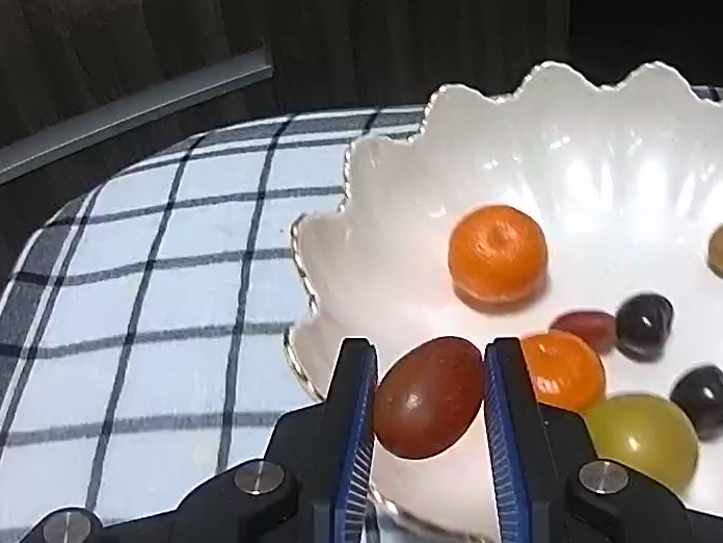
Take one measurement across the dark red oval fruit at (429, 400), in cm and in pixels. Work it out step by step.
True span ≈ 2.3 cm
Edges: (429, 341), (429, 459)
Span in the image = 459 - 341 = 118 px
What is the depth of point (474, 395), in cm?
11.7
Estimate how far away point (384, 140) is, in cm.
31.6
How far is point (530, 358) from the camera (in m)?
0.236
